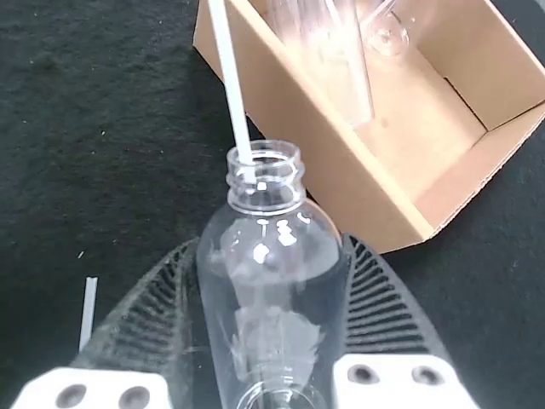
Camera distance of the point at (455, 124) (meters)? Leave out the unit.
0.259
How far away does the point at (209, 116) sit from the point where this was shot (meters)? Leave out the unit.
0.208
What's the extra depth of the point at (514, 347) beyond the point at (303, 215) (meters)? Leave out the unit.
0.109
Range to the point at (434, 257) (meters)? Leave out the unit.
0.221
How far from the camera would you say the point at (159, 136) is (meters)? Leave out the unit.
0.196
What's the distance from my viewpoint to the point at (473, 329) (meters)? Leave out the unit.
0.214
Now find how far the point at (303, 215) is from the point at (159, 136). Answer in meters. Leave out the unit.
0.114
